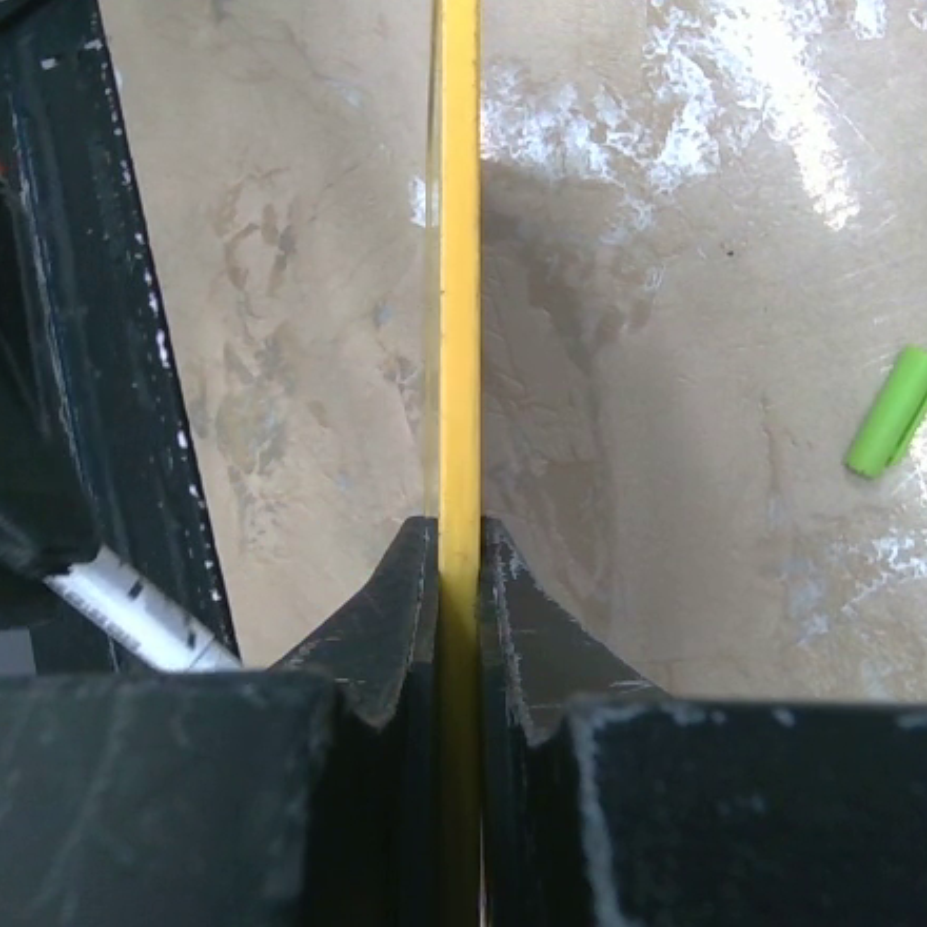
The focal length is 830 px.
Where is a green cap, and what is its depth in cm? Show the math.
Position in the image: (890, 409)
Edge pixels: (872, 402), (918, 427)
Apparent size = √((918 − 872)² + (427 − 402)²) = 52 px
Actual size ≈ 1.7 cm
Distance = focal length × actual size / apparent size = 830 × 1.7 / 52 = 27.1 cm
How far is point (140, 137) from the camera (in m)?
0.40
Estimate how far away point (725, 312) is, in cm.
28.4
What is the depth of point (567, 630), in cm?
9.2
